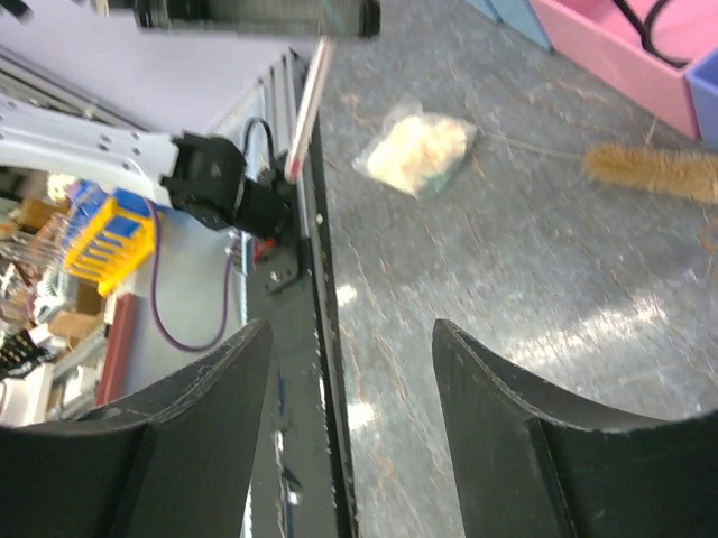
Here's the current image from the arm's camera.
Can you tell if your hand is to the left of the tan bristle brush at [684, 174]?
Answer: Yes.
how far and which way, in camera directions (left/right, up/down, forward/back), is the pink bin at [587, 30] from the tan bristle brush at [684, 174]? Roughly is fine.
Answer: Left 5cm; up 10cm; forward 2cm.
